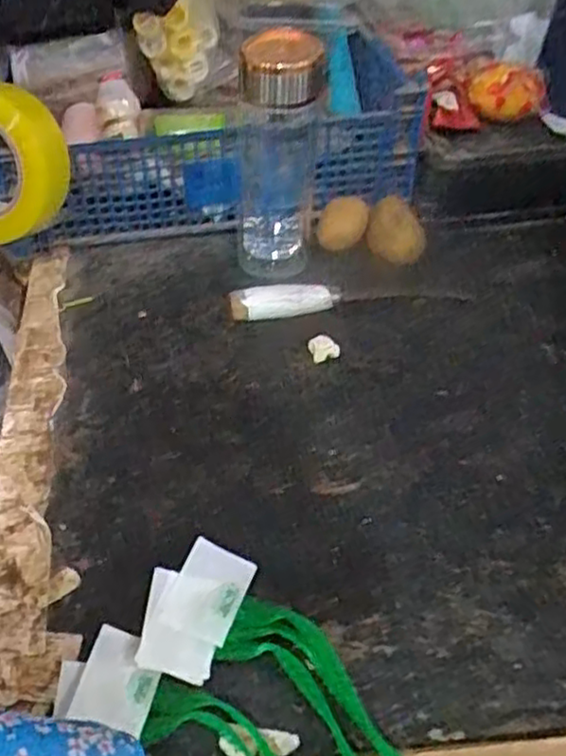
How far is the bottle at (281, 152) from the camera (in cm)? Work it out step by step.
Opposite edges: (283, 26), (278, 278)
True size ≈ 20.5 cm
Size in the image = √((283 − 278)² + (278 − 26)²) = 252 px
Focal length ≈ 720 px
Distance from the camera = focal length × true size ÷ size in the image = 720 × 20.5 ÷ 252 = 58.6 cm
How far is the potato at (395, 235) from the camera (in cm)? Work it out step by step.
Opposite edges: (395, 196), (395, 265)
True size ≈ 6.2 cm
Size in the image = 265 − 196 = 69 px
Distance from the camera = focal length × true size ÷ size in the image = 720 × 6.2 ÷ 69 = 64.7 cm
